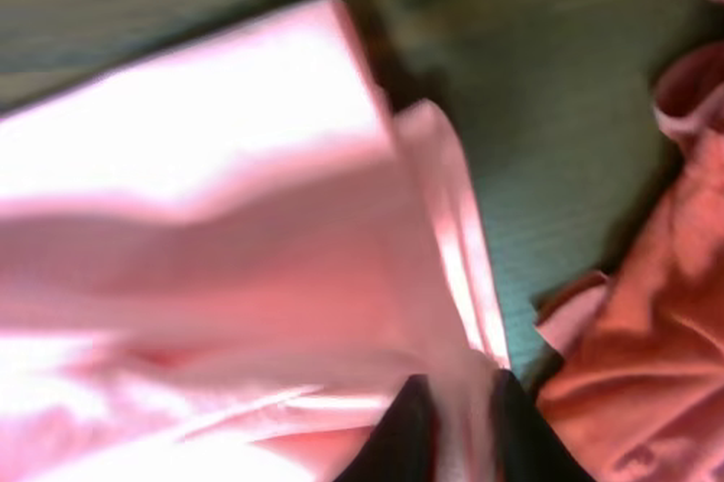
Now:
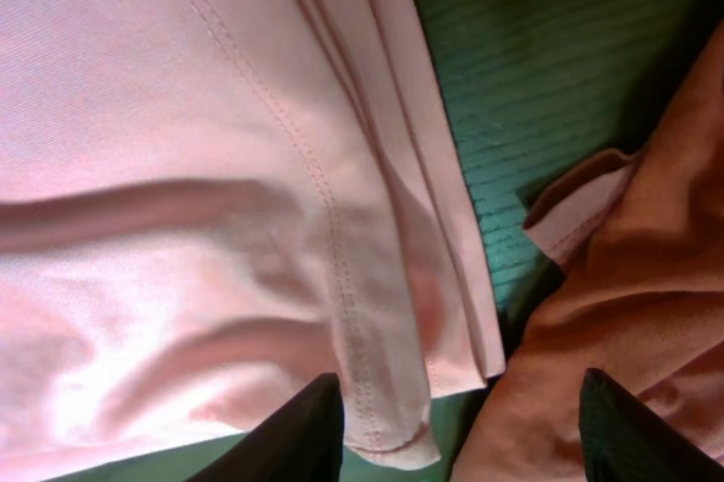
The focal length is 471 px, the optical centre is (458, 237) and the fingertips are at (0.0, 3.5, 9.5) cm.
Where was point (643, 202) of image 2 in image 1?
[619, 309]
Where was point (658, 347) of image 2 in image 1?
[634, 417]
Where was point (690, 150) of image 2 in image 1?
[649, 275]
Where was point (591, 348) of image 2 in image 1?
[585, 417]
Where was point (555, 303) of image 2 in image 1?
[558, 383]
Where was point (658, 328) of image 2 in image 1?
[633, 403]
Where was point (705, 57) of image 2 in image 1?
[655, 216]
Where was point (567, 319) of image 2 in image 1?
[566, 395]
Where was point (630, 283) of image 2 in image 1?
[612, 368]
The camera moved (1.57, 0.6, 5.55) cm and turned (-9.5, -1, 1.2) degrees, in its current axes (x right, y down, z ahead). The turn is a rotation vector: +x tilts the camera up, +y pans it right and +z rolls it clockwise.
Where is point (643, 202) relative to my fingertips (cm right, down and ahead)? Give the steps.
In image 1: (619, 309)
Lens distortion: small
With the camera's turn undone = (619, 309) rotated by (9.5, 1, -1.2) degrees = (627, 227)
Parallax in y = 227 - 202 = 25 px
Pixels from centre = 227 - 237 = -10 px
Depth = (focal length × move down - pixels from centre × move ahead) / parallax = (471 × 0.6 - (-10) × 5.55) / 25 = (282.6 - (-55.5)) / 25 = 338.1 / 25 = 13.5 cm
Right of the camera = (x - centre x) × depth / focal length = (643 - 458) × 13.5 / 471 = 5.3 cm
Down from the camera = (y - centre y) × depth / focal length = (202 - 237) × 13.5 / 471 = -1.0 cm
From the fingertips = (right, down, depth) - fingertips = (5.3, -1.0, 13.5) - (0.0, 3.5, 9.5) = (5.3, -4.5, 4.0) cm
Is that point where the fingertips would close? no
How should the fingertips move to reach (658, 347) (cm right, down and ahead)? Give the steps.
In image 1: (634, 417)
Lens distortion: small
With the camera's turn undone = (634, 417) rotated by (9.5, 1, -1.2) degrees = (638, 329)
Parallax in x = 638 - 658 = -20 px
Pixels from centre = 638 - 458 = 180 px
Depth = (focal length × move right - pixels from centre × move ahead) / parallax = (471 × 1.57 - 180 × 5.55) / (-20) = (739.47 - 999) / (-20) = -259.53 / (-20) = 13.0 cm
Right of the camera = (x - centre x) × depth / focal length = (658 - 458) × 13.0 / 471 = 5.5 cm
Down from the camera = (y - centre y) × depth / focal length = (347 - 237) × 13.0 / 471 = 3.0 cm
From the fingertips = (right, down, depth) - fingertips = (5.5, 3.0, 13.0) - (0.0, 3.5, 9.5) = (5.5, -0.5, 3.5) cm
Is that point where the fingertips would close? no
